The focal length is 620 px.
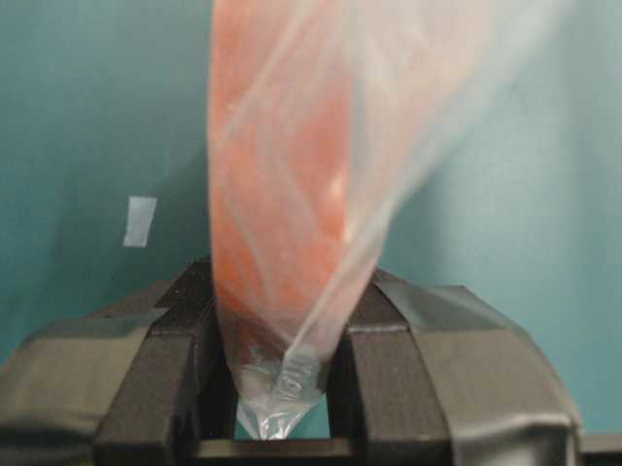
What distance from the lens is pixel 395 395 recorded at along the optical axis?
70mm

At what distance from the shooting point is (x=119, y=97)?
0.553 feet

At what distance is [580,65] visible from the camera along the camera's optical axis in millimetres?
182

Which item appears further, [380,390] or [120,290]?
[120,290]

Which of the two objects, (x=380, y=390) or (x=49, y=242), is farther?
(x=49, y=242)

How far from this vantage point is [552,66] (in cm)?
18.2

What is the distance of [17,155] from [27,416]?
11.1cm

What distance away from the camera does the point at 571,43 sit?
0.183 meters

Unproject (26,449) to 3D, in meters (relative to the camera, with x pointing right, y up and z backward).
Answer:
(-0.029, -0.023, -0.065)

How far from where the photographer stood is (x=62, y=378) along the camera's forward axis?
0.241 ft

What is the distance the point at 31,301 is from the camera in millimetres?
148

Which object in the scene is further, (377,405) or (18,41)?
(18,41)

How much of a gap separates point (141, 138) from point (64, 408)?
107 mm

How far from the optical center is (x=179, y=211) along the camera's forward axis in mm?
157

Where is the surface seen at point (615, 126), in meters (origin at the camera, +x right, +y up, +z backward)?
(0.090, 0.029, -0.176)

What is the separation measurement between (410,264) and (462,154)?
0.036m

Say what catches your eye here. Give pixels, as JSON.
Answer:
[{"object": "bag", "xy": [282, 193]}]

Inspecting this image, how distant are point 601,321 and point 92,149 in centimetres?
14.1
